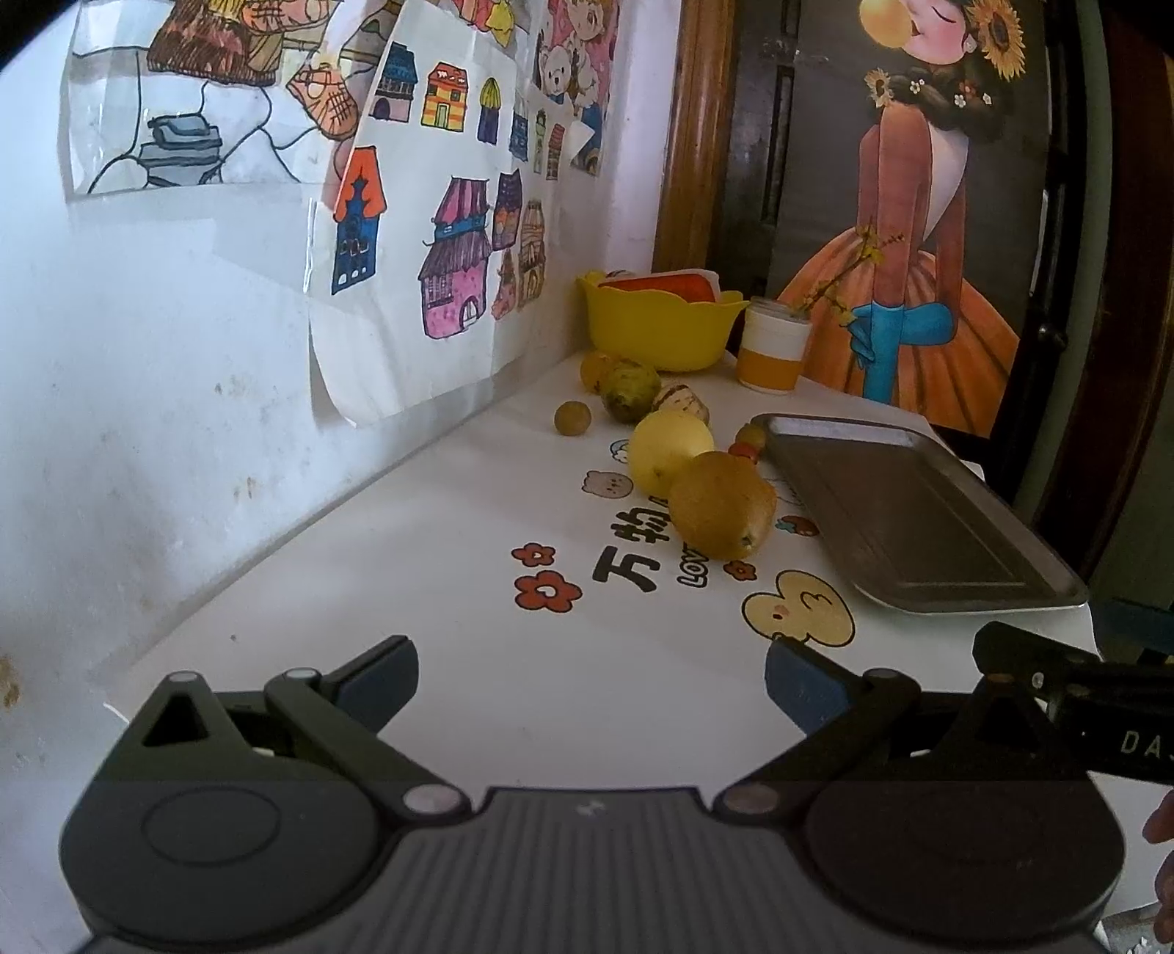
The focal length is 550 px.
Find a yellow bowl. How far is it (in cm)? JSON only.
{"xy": [650, 326], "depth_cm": 57.2}
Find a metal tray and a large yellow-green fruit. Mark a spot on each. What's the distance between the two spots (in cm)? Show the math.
Metal tray: pixel (910, 525), depth ≈ 35.3 cm
Large yellow-green fruit: pixel (666, 439), depth ≈ 31.9 cm
Offset across the image ≈ 19.9 cm
Depth offset = 35.3 - 31.9 = 3.4 cm
Total distance = √(offset across the image² + depth offset²) = √(19.9² + 3.4²) = 20.2 cm
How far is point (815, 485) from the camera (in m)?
0.397
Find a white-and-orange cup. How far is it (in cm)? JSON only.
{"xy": [776, 332], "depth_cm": 58.8}
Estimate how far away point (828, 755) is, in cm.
6.7
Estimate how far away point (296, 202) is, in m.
0.196
